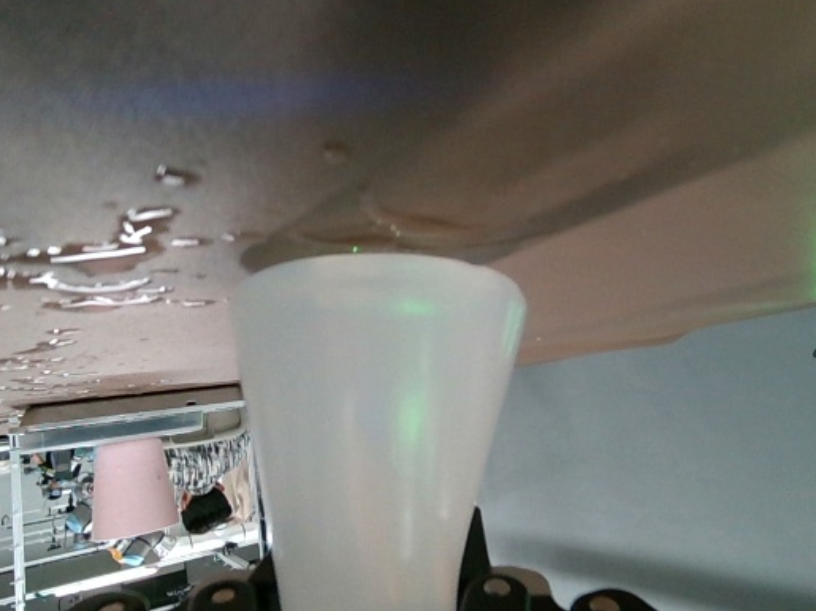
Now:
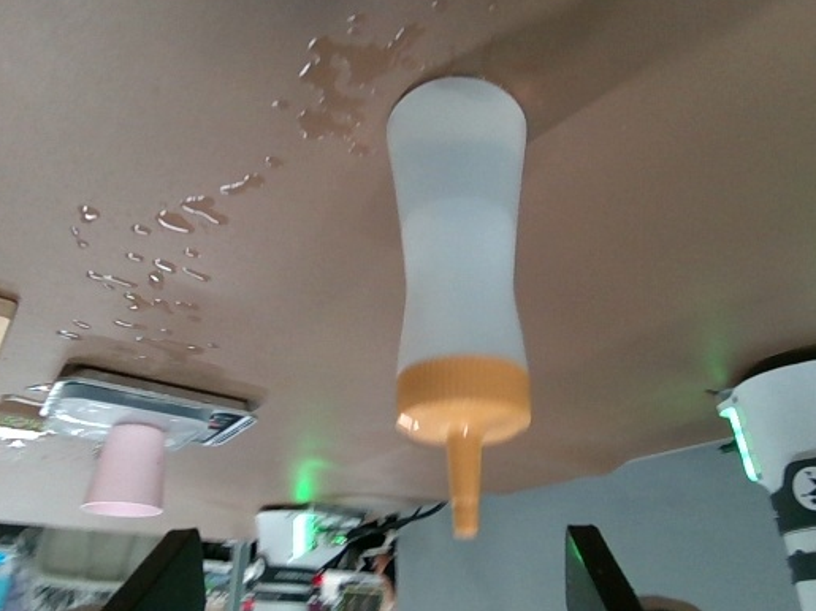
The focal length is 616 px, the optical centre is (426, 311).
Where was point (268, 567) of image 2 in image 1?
hidden
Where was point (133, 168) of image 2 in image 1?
out of view
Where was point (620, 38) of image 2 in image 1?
[725, 129]
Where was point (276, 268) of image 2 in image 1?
[181, 359]
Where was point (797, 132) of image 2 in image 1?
out of view
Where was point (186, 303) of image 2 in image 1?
[96, 381]
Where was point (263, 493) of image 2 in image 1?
hidden
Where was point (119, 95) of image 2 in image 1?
out of view
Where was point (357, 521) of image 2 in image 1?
hidden
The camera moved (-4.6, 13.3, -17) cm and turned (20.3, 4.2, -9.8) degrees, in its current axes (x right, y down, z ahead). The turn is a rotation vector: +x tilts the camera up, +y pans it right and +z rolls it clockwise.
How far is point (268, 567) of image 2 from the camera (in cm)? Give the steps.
Match in image 1: hidden, so can't triangulate
Depth by eye ~ 121.5 cm
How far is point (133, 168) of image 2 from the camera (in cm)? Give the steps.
Match in image 1: out of view, so can't triangulate
Depth by eye ~ 34.3 cm
